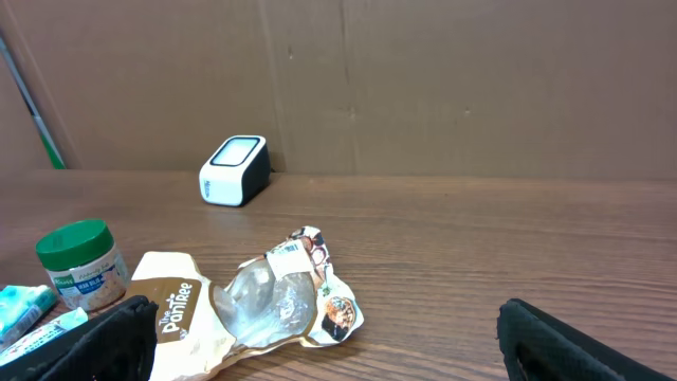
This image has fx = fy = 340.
**sideways move needed to align with the jar, in cm? A rough figure will do. Tell me briefly.**
Approximately 27 centimetres to the left.

**How far do I shift left or right to line up with the snack packet seen at (x=286, y=303), in cm? A rough figure will do. Tell me briefly.**
5 centimetres to the left, roughly.

**How far off is the snack packet seen at (x=286, y=303) from whoever took this picture, in cm? A rough figure will do. Tell me briefly.**
Roughly 31 centimetres.

**Camera distance of the jar, in cm? A rough figure will do. Tell me briefly.**
That's 35 centimetres.

